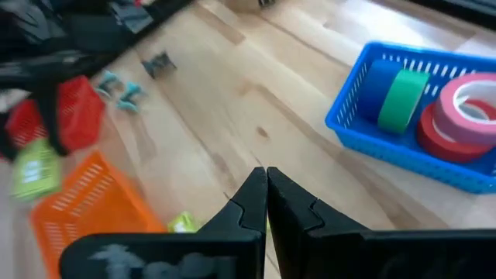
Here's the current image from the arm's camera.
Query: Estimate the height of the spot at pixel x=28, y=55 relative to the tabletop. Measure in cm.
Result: 19.3
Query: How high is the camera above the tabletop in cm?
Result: 27.2
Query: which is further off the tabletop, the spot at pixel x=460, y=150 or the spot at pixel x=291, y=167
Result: spot at pixel x=460, y=150
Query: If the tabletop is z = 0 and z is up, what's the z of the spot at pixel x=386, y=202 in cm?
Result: 0.0
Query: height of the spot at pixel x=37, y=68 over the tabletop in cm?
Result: 18.5
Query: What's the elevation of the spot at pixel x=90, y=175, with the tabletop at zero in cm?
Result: 3.9
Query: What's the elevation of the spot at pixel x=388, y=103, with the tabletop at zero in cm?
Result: 5.6
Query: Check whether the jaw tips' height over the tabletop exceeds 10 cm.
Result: yes
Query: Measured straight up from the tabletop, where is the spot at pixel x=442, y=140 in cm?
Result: 2.7
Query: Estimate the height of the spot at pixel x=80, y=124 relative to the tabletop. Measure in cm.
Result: 4.4
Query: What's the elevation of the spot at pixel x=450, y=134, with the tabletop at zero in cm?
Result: 3.3
